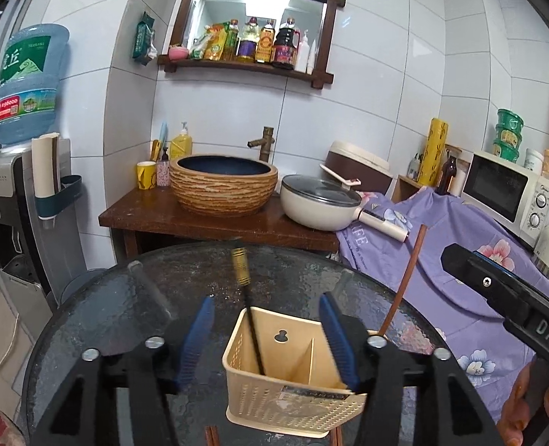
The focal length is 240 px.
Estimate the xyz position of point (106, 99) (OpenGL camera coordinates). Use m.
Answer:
(-0.522, 0.400, -0.516)

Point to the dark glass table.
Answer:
[114,323]

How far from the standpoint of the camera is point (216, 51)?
75.1 cm

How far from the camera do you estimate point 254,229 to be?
0.698 metres

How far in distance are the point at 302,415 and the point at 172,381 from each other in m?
0.183

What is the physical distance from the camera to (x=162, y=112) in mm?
910

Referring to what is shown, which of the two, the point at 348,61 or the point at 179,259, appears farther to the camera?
the point at 348,61

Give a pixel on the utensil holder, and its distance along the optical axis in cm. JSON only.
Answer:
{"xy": [294, 376], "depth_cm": 22.3}

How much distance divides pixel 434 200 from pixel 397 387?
1.069m

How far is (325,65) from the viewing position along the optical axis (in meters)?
0.865

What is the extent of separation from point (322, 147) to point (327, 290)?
0.774 m

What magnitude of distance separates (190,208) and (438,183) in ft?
3.469

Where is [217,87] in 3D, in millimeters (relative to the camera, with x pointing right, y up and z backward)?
(-247, 613, -898)

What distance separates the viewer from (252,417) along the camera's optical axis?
195 millimetres

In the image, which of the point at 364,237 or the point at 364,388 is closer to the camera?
the point at 364,388

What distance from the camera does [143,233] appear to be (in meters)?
0.712

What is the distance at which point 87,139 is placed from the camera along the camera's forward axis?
553mm

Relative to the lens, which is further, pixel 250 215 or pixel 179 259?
pixel 250 215

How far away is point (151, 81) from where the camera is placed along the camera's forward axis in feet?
2.582
